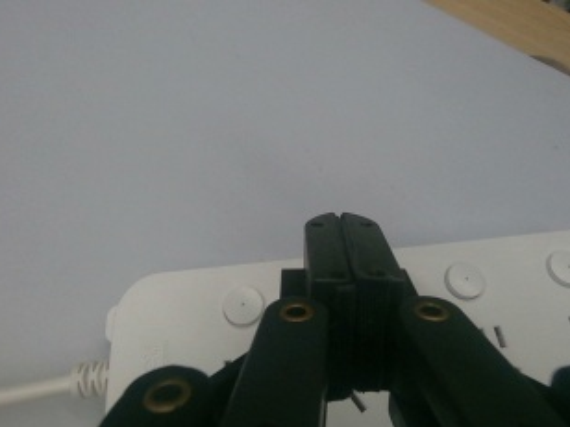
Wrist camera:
Question: Looking from the camera, should the label 'the round white button at column 465, row 280 is on the right of the power strip at column 554, row 291' be rejected?
Answer: Yes

Question: If a wiper moved leftward across the whole photo, which would it pass later, the round white button at column 465, row 280 or the power strip at column 554, row 291?
Answer: The round white button

